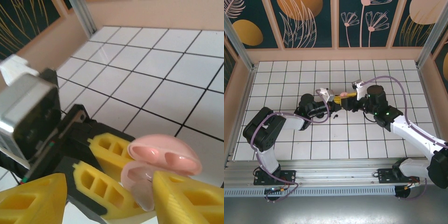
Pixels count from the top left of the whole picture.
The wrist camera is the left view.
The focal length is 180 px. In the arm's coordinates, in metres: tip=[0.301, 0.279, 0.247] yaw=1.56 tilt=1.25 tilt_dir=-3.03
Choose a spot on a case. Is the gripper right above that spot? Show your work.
Case: pixel (139, 177)
Where the gripper would land: (127, 202)
Error right in the image ≈ 0.011 m
Error up in the image ≈ 0.013 m
Image right, in the arm's axes = (cos(yaw), sin(yaw)) = (cos(1.56), sin(1.56)) = (0.011, 1.000)
Image up, in the arm's axes = (-sin(yaw), cos(yaw)) = (-1.000, 0.011)
Move = error right × image right + error up × image up = 0.011 × (0.011, 1.000) + 0.013 × (-1.000, 0.011) = (-0.013, 0.011) m
Goal = tip + move = (0.301, 0.279) + (-0.013, 0.011) = (0.288, 0.290) m
Distance to move = √((-0.013)² + 0.011²) = 0.017 m
Lined up (within 0.02 m)? 0.017 < 0.02, so yes
